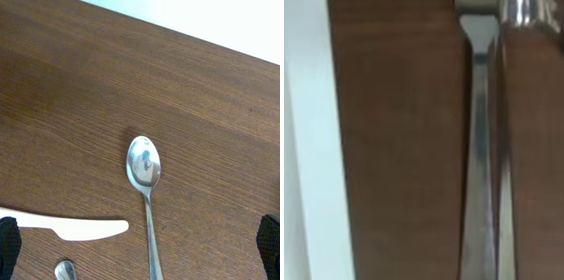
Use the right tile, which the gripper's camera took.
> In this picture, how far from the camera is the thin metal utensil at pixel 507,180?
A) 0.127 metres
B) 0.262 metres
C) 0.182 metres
B)
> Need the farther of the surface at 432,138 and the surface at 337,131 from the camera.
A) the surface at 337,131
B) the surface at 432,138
B)
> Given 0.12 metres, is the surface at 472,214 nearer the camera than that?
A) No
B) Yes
A)
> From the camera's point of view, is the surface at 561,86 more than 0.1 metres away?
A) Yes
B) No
A)
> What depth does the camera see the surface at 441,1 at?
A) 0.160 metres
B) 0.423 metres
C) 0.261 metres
C)
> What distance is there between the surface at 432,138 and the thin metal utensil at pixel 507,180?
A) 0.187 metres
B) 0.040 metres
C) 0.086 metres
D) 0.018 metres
B)
